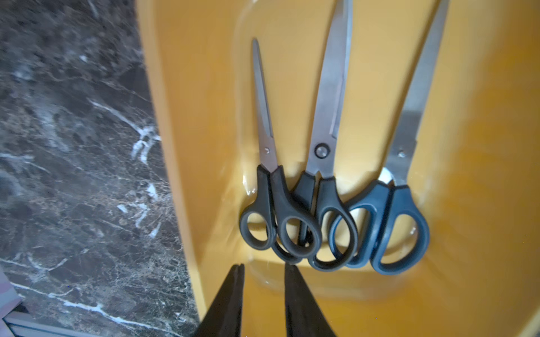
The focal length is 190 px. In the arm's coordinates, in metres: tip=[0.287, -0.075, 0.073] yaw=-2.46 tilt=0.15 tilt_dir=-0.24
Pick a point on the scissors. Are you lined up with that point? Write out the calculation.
Scissors: at (387, 201)
Where the gripper would land: (270, 216)
Offset right in the image ≈ 0.081 m
Offset up in the image ≈ 0.014 m
Image right, in the arm's axes = (cos(yaw), sin(yaw)) = (cos(-2.46), sin(-2.46)) = (-0.777, -0.630)
Image up, in the arm's axes = (-sin(yaw), cos(yaw)) = (0.630, -0.777)
Move = offset right · image right + offset up · image up = 0.081 · (-0.777, -0.630) + 0.014 · (0.630, -0.777) = (-0.054, -0.062) m
Target = tip + move = (0.287, -0.075) + (-0.054, -0.062) = (0.233, -0.137) m
Length of the move = √((-0.054)² + (-0.062)²) = 0.082 m
Lined up (within 0.02 m)? 0.082 ≥ 0.02, so no
